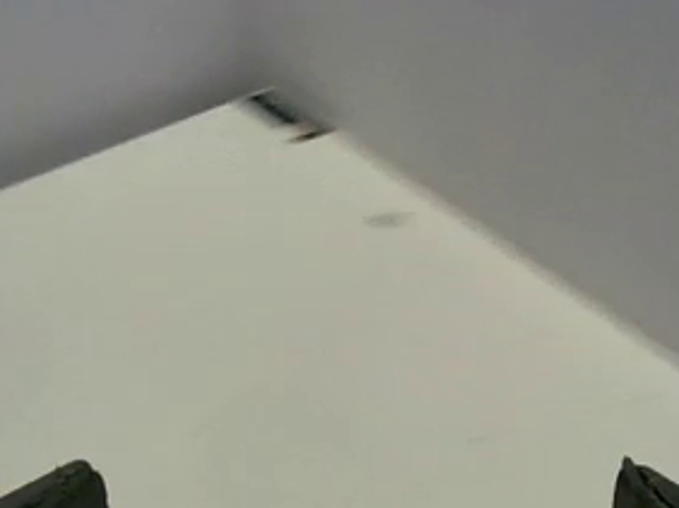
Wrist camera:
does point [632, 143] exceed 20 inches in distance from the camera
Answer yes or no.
yes
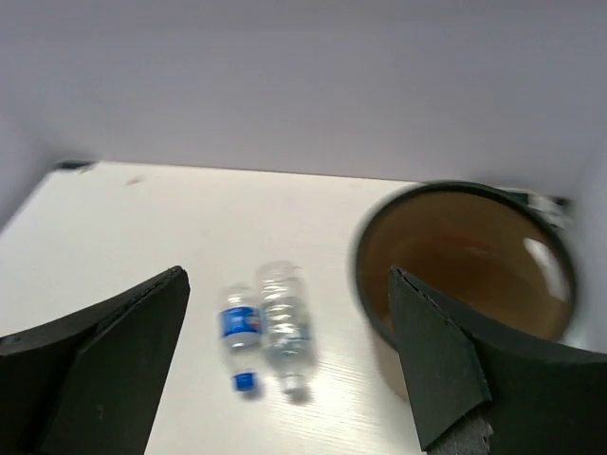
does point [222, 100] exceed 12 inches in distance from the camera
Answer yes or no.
yes
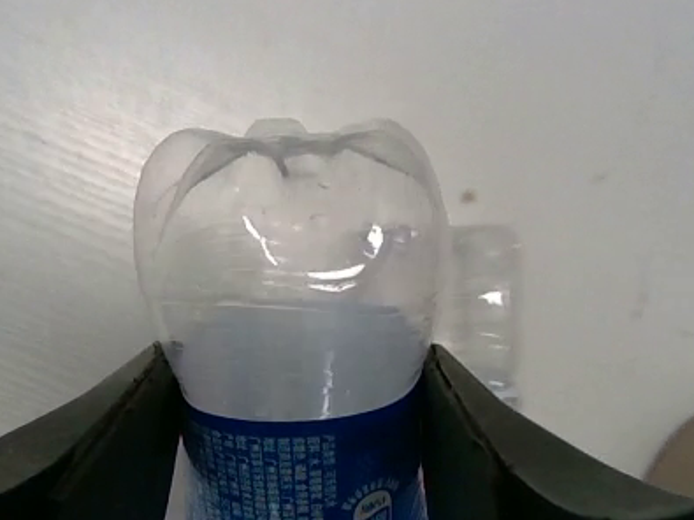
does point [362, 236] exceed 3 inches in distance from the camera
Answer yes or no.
yes
